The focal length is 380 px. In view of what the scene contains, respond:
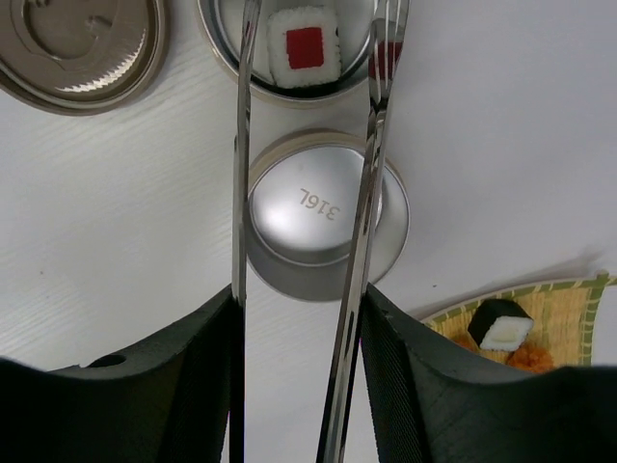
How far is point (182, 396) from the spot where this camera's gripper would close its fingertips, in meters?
0.080

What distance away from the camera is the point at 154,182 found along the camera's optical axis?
267mm

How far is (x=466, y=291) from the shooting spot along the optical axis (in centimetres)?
33.7

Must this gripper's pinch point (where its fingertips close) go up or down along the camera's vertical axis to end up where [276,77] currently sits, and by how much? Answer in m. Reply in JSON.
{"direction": "up", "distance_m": 0.112}

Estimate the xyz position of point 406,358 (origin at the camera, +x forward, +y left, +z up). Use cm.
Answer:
(7.9, -2.0, -2.6)

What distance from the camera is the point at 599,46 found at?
0.265m

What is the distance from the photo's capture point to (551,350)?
1.217 ft

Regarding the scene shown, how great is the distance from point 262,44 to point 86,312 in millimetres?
244

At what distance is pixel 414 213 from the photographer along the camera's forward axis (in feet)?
0.984

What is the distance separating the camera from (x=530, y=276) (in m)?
0.339

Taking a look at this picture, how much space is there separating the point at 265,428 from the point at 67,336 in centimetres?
20.3

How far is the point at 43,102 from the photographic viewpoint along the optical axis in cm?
23.1

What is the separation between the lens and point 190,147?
260 millimetres

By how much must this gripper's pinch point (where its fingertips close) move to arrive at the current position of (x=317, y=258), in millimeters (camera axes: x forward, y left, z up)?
(150, -11, 1)

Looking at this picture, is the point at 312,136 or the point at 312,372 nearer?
the point at 312,136

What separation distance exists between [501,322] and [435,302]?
55 mm

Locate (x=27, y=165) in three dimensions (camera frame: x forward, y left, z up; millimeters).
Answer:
(252, 190, 47)

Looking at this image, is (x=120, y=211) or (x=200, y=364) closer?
(x=200, y=364)

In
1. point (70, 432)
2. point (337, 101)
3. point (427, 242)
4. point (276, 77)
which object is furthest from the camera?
point (427, 242)

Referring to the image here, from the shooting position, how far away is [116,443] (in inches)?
2.12

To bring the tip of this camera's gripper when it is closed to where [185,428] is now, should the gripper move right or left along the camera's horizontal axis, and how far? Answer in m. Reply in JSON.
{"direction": "left", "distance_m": 0.020}

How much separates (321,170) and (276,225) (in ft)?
0.175

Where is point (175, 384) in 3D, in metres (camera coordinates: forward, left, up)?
(0.068, 0.024, -0.027)

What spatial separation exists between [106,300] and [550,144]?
14.57 inches

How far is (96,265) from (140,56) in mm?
156

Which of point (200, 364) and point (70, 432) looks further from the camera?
point (200, 364)

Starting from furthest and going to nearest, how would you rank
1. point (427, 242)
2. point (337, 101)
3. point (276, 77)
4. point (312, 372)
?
1. point (312, 372)
2. point (427, 242)
3. point (337, 101)
4. point (276, 77)
